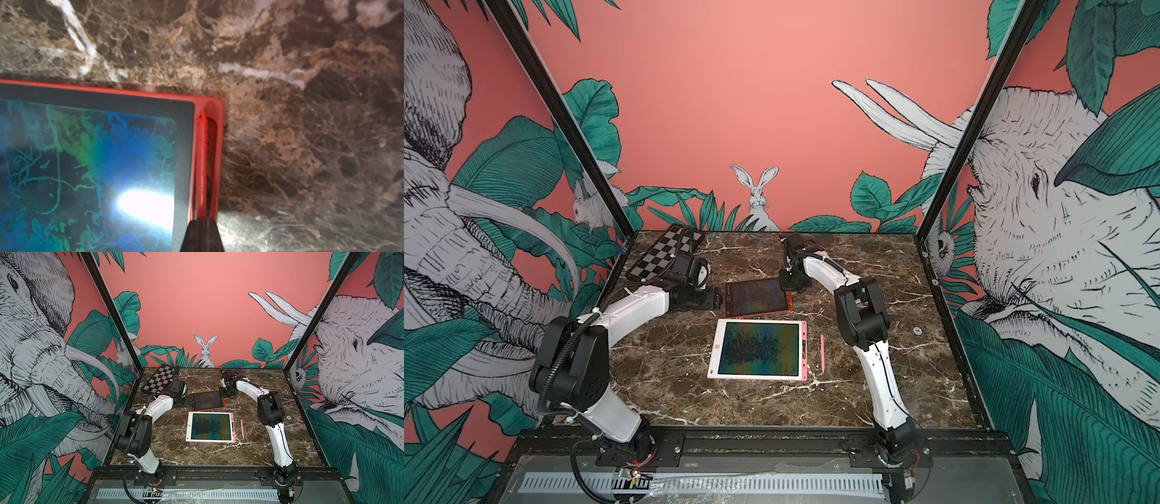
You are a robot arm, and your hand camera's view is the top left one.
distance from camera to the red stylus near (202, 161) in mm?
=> ~94 mm
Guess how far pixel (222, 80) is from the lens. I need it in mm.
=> ~94 mm
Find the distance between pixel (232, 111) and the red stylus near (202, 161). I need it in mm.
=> ~29 mm
